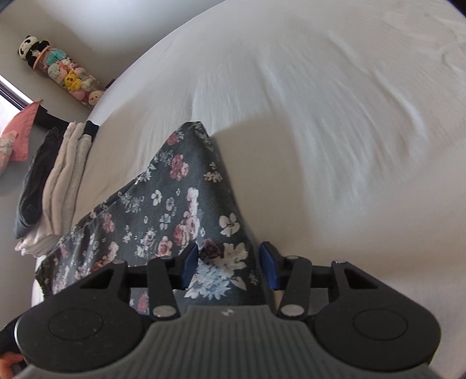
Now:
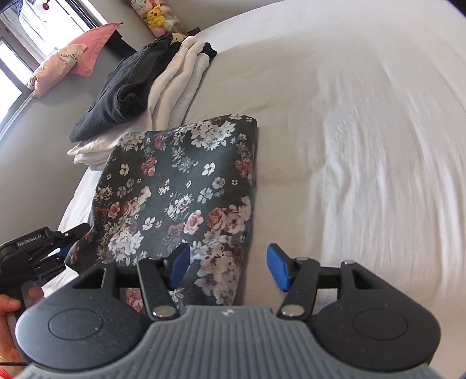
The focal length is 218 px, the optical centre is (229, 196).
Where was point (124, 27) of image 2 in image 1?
[48, 100]
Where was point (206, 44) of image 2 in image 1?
[87, 123]
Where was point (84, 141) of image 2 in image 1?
[23, 237]
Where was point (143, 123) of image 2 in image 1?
[43, 224]
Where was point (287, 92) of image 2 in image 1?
[117, 169]
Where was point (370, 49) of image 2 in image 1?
[188, 82]
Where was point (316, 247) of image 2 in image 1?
hidden
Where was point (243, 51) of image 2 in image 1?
[111, 122]
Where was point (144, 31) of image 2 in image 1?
[67, 97]
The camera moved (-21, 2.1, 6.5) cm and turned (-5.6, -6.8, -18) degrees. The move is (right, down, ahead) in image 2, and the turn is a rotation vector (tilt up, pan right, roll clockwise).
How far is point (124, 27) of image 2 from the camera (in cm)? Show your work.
Match in image 1: (48, 100)
Lens distortion: too large to triangulate
Depth ≈ 128.4 cm
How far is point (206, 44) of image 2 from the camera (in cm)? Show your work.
Match in image 1: (87, 123)
Lens distortion: too large to triangulate
Depth ≈ 47.9 cm
